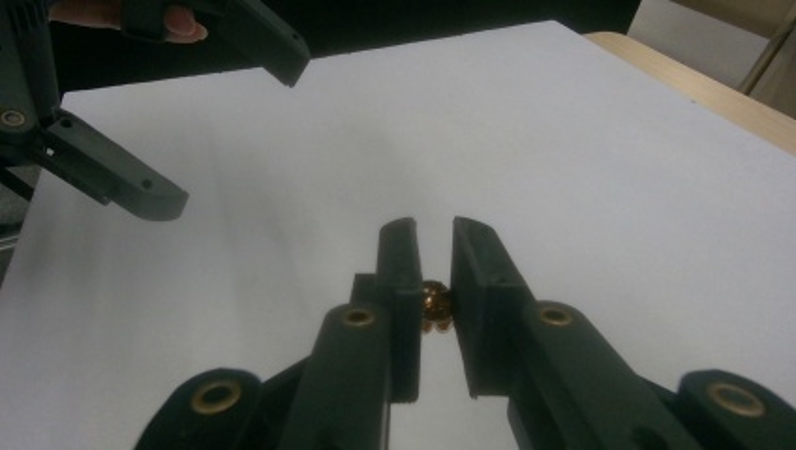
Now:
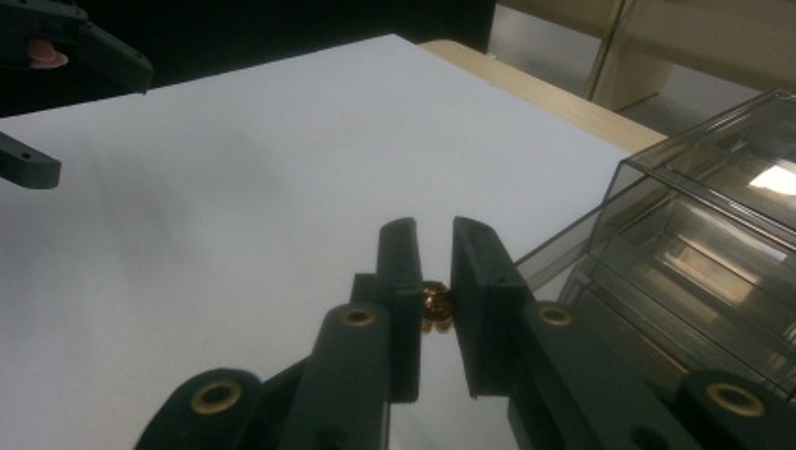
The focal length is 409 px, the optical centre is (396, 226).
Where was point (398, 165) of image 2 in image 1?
[588, 207]
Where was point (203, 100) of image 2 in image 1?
[336, 84]
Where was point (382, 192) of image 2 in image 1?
[570, 245]
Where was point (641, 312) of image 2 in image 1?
out of view
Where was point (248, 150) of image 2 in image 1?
[392, 158]
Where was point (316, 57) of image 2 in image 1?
[464, 41]
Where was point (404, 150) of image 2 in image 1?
[593, 185]
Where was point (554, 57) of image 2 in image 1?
[691, 55]
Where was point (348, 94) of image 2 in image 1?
[508, 95]
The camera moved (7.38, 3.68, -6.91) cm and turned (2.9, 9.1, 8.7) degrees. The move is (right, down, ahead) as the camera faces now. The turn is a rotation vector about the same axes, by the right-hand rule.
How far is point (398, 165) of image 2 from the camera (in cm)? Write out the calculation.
In image 1: (588, 207)
Lens distortion: small
Without the rotation = (588, 207) rotated by (-2.9, -9.1, -8.7) degrees = (510, 206)
Shift in x = 510 - 398 = 112 px
Pixels from centre = 510 - 396 = 114 px
Depth = (focal length * move right - pixels from centre * move ahead) / shift = (409 * 7.38 - 114 * (-6.91)) / 112 = (3018.42 - (-787.74)) / 112 = 3806.16 / 112 = 34.0 cm
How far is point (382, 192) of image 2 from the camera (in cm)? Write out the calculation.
In image 1: (570, 245)
Lens distortion: small
Without the rotation = (570, 245) rotated by (-2.9, -9.1, -8.7) degrees = (500, 244)
Shift in x = 500 - 382 = 118 px
Pixels from centre = 500 - 396 = 104 px
Depth = (focal length * move right - pixels from centre * move ahead) / shift = (409 * 7.38 - 104 * (-6.91)) / 118 = (3018.42 - (-718.64)) / 118 = 3737.06 / 118 = 31.7 cm
